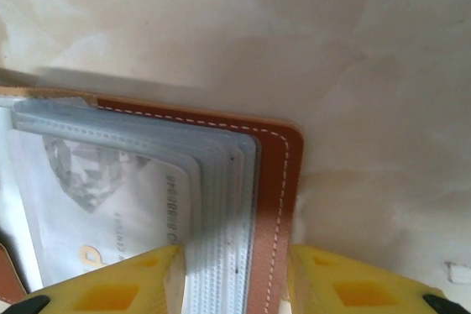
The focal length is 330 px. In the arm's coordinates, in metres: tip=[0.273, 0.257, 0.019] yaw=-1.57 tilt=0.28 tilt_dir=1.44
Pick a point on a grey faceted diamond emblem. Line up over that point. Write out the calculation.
Grey faceted diamond emblem: pixel (92, 170)
Where the gripper would land: (239, 251)
Gap right in the picture ~ -0.039 m
Gap up in the picture ~ 0.025 m
Picture right, in the arm's axes = (cos(yaw), sin(yaw)) = (cos(-1.57), sin(-1.57)) = (0.001, -1.000)
Picture up, in the arm's axes = (-sin(yaw), cos(yaw)) = (1.000, 0.001)
Move = gap right * picture right + gap up * picture up = -0.039 * (0.001, -1.000) + 0.025 * (1.000, 0.001) = (0.025, 0.039) m
New position = tip + move = (0.273, 0.257) + (0.025, 0.039) = (0.298, 0.296) m
Distance to move = sqrt(0.025**2 + 0.039**2) = 0.046 m
Lined up before moving (within 0.02 m)? 0.046 >= 0.02, so no
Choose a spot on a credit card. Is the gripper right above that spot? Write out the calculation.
Credit card: pixel (109, 208)
Where the gripper would land: (239, 251)
Gap right in the picture ~ -0.036 m
Gap up in the picture ~ 0.014 m
Picture right, in the arm's axes = (cos(yaw), sin(yaw)) = (cos(-1.57), sin(-1.57)) = (0.001, -1.000)
Picture up, in the arm's axes = (-sin(yaw), cos(yaw)) = (1.000, 0.001)
Move = gap right * picture right + gap up * picture up = -0.036 * (0.001, -1.000) + 0.014 * (1.000, 0.001) = (0.014, 0.036) m
New position = tip + move = (0.273, 0.257) + (0.014, 0.036) = (0.287, 0.293) m
Distance to move = sqrt(0.014**2 + 0.036**2) = 0.039 m
Lined up (within 0.02 m)? 0.039 >= 0.02, so no
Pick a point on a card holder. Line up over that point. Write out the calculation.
Card holder: pixel (275, 183)
Where the gripper would land: (239, 251)
Gap right in the picture ~ 0.008 m
Gap up in the picture ~ 0.022 m
Picture right, in the arm's axes = (cos(yaw), sin(yaw)) = (cos(-1.57), sin(-1.57)) = (0.001, -1.000)
Picture up, in the arm's axes = (-sin(yaw), cos(yaw)) = (1.000, 0.001)
Move = gap right * picture right + gap up * picture up = 0.008 * (0.001, -1.000) + 0.022 * (1.000, 0.001) = (0.022, -0.008) m
New position = tip + move = (0.273, 0.257) + (0.022, -0.008) = (0.295, 0.249) m
Distance to move = sqrt(0.022**2 + (-0.008)**2) = 0.023 m
Lined up before moving (within 0.02 m)? 0.023 >= 0.02, so no
